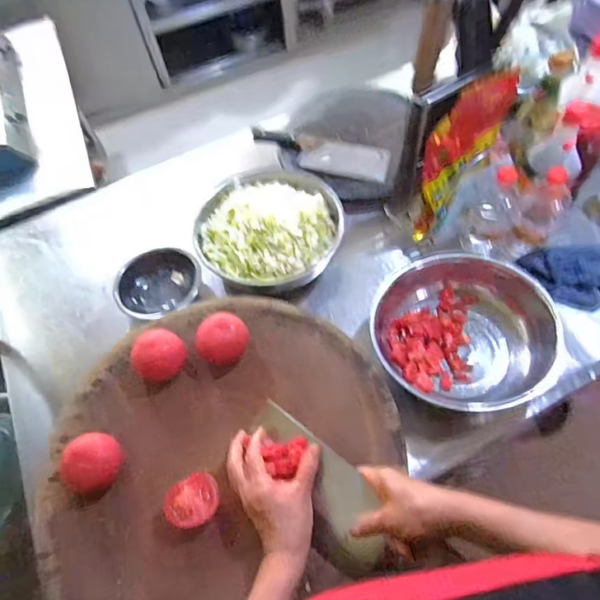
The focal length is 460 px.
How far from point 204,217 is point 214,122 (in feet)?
6.06

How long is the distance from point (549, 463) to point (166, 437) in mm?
1464

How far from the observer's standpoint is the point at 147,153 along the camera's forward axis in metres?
2.36

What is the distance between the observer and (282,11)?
237.7cm

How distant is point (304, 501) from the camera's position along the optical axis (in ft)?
1.71

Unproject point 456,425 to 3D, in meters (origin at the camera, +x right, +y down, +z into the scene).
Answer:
(0.245, 0.197, 0.728)

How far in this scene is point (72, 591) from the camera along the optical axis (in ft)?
1.74

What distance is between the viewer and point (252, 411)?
638 mm

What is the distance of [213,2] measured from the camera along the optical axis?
89.19 inches

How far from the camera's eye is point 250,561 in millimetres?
552

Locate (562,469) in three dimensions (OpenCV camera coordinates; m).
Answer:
(0.892, 0.576, 1.574)

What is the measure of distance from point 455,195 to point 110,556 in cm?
71.4

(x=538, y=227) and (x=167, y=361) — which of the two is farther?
(x=538, y=227)

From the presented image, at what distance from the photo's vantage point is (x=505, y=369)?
0.71 meters

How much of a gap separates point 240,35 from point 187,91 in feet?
1.33

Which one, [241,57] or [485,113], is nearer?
[485,113]

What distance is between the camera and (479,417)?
0.70 m

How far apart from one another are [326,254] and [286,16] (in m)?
2.12

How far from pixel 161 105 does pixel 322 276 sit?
6.273 feet

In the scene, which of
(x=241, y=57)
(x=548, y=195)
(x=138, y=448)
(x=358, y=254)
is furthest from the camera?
(x=241, y=57)

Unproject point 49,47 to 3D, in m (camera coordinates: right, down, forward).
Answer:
(-0.904, -0.910, 1.669)

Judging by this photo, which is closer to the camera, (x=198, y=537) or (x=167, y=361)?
(x=198, y=537)

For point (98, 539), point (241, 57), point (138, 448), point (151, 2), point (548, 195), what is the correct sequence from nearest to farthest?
point (98, 539), point (138, 448), point (548, 195), point (151, 2), point (241, 57)
